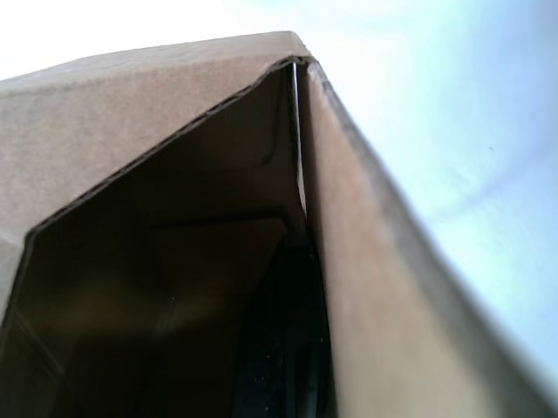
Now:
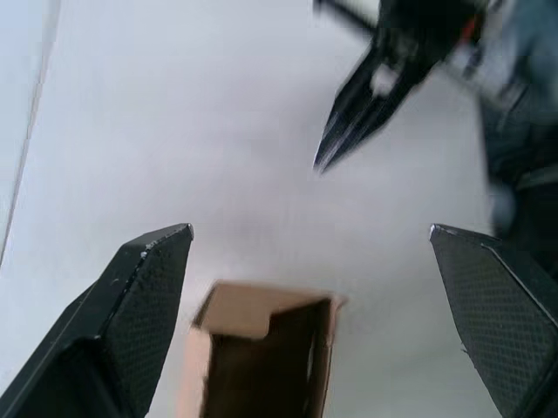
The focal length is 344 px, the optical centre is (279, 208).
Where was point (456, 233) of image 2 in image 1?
on the gripper
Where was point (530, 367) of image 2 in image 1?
on the gripper
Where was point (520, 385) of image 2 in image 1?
on the gripper
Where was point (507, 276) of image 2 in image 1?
on the gripper
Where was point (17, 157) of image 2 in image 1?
out of view
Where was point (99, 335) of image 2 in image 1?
on the gripper
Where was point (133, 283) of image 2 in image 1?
on the gripper
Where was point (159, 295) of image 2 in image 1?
on the gripper
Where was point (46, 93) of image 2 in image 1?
out of view
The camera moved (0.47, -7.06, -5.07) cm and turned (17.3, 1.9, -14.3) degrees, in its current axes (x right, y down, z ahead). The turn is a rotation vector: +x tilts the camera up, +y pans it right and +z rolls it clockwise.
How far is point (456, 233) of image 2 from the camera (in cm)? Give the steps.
Match in image 1: it moves with the camera, so can't triangulate
Depth by eye ≈ 8.8 cm
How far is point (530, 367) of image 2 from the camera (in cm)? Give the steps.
Match in image 1: it moves with the camera, so can't triangulate
Depth by eye ≈ 6.0 cm
